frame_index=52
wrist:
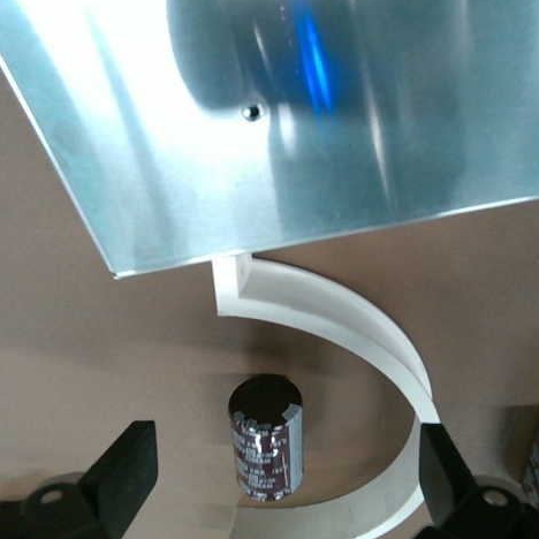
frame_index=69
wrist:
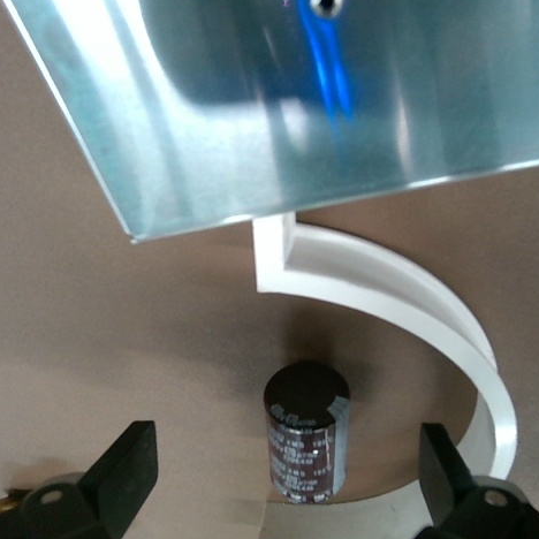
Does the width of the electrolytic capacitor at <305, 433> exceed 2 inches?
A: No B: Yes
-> A: No
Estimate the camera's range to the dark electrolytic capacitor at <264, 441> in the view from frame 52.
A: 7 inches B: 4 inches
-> A: 7 inches
